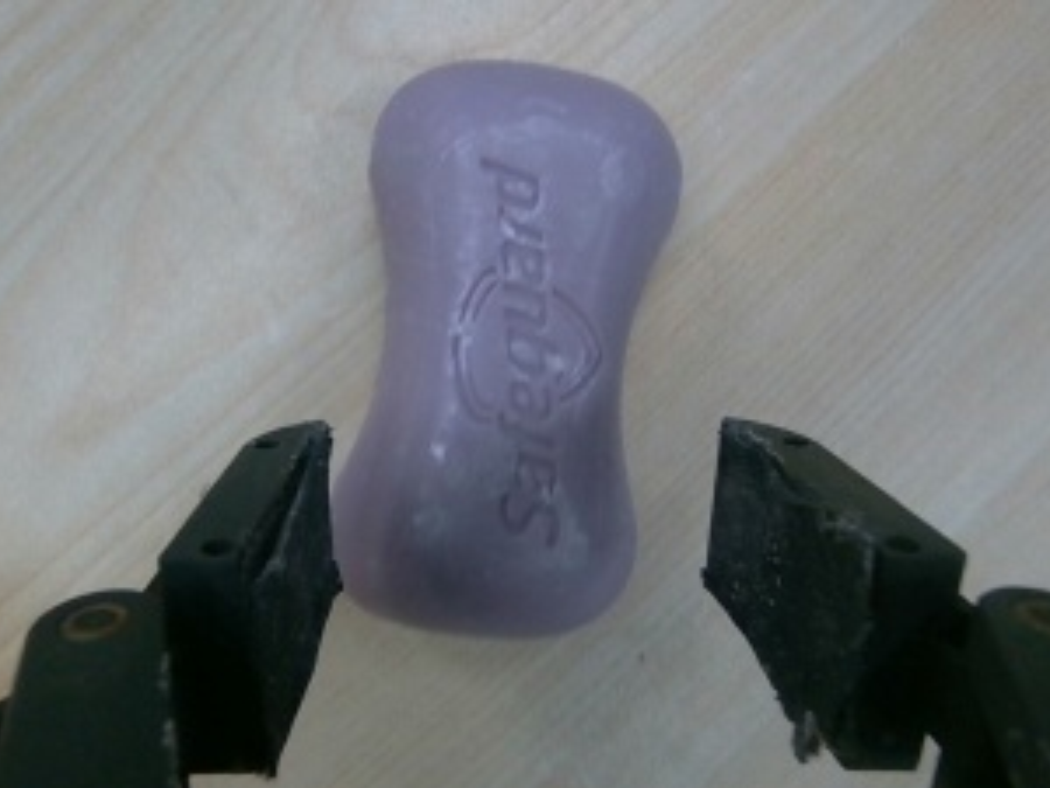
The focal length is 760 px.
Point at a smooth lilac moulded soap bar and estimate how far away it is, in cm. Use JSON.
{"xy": [526, 155], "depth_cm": 11.0}
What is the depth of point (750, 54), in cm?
14.9
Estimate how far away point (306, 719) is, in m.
0.15
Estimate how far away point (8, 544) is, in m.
0.14
